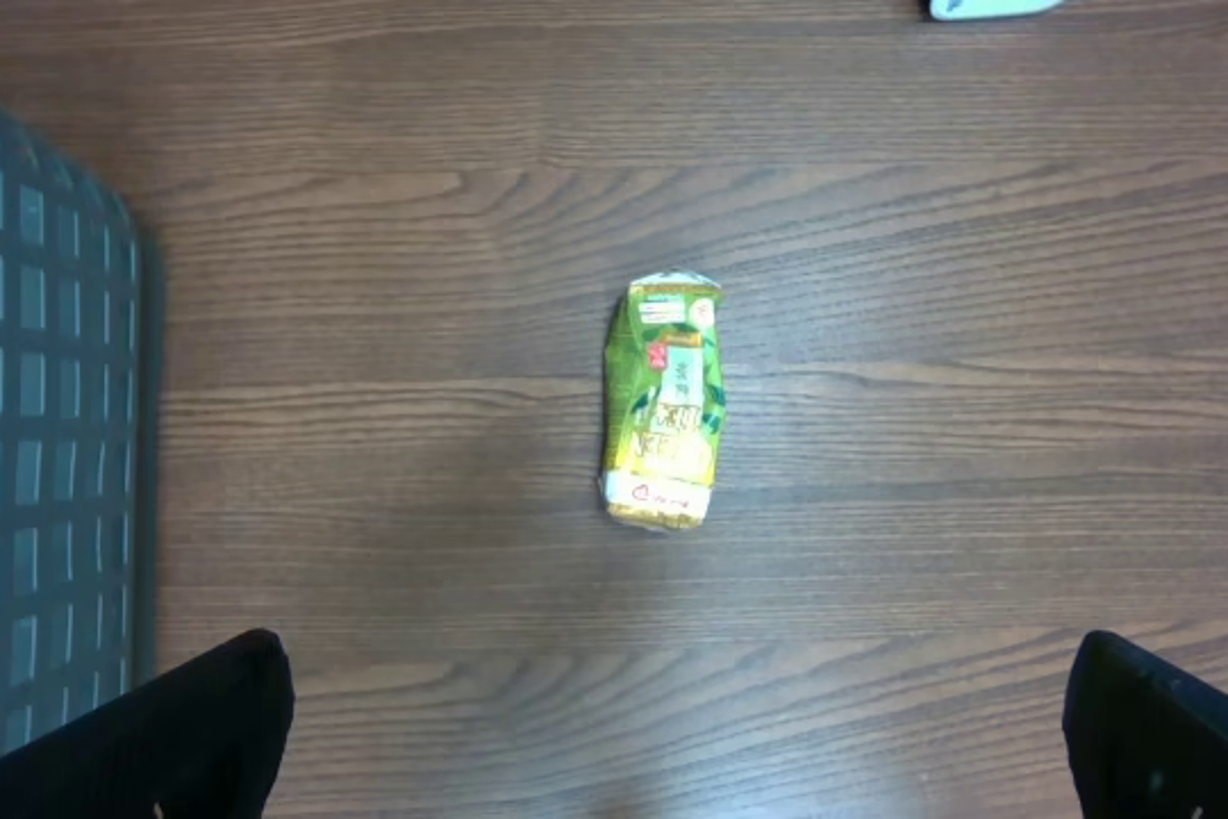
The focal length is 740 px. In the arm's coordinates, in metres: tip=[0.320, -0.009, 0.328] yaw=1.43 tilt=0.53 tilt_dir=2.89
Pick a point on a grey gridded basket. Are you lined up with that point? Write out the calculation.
Grey gridded basket: at (48, 276)
Going straight down, the gripper lands at: (624, 513)
Gap right in the image ≈ -0.261 m
Gap up in the image ≈ 0.108 m
Image right, in the arm's axes = (cos(yaw), sin(yaw)) = (cos(1.43), sin(1.43)) = (0.140, 0.990)
Image up, in the arm's axes = (-sin(yaw), cos(yaw)) = (-0.990, 0.140)
Move = gap right · image right + gap up · image up = -0.261 · (0.140, 0.990) + 0.108 · (-0.990, 0.140) = (-0.143, -0.243) m
Target = tip + move = (0.320, -0.009) + (-0.143, -0.243) = (0.177, -0.252) m
Distance to move = √((-0.143)² + (-0.243)²) = 0.282 m
Lined up (within 0.02 m)? 0.282 ≥ 0.02, so no
